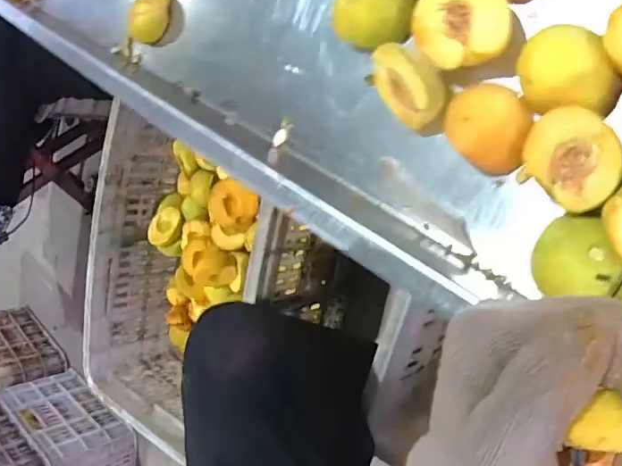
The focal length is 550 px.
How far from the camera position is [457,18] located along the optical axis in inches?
12.58

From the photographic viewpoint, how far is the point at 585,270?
27.9cm

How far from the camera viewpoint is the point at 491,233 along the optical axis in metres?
0.350

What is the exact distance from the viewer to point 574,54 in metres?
0.277

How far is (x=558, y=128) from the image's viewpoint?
28.6cm

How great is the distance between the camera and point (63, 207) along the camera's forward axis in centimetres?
146.4

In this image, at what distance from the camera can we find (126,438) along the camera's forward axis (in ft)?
4.288

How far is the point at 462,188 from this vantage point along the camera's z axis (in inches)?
14.12

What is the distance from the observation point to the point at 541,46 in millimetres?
290
